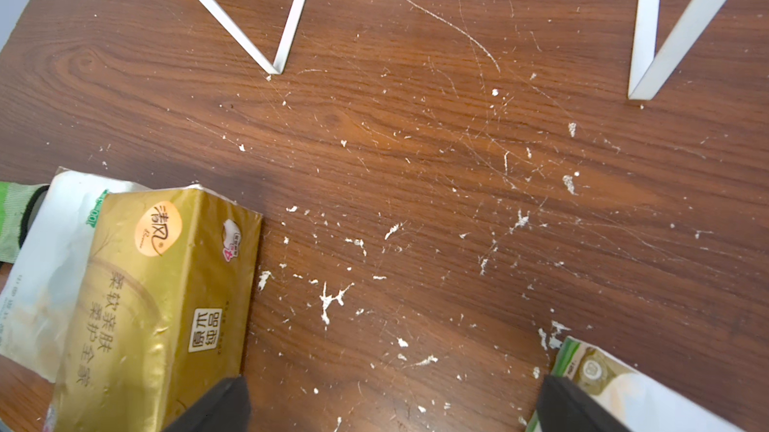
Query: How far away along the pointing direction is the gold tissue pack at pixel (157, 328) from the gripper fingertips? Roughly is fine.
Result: around 3 inches
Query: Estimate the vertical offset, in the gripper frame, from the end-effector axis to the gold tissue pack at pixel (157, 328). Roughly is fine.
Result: down 2 inches
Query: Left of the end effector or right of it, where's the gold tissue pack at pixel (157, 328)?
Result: left
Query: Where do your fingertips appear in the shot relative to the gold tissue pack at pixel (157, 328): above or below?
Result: below
